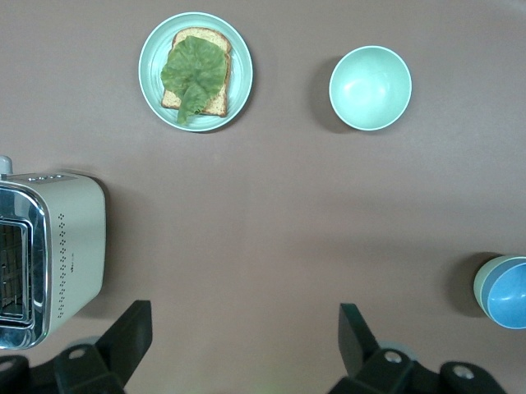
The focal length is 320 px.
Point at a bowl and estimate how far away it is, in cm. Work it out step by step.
Position in the image: (370, 85)
Opposite edges: (370, 46), (370, 130)
Size in pixels = 130 − 46 = 84 px
Actual size ≈ 13.7 cm
Depth = focal length × actual size / size in pixels = 320 × 13.7 / 84 = 52.2 cm
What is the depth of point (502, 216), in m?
0.603
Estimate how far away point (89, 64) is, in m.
0.572
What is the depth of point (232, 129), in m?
0.587
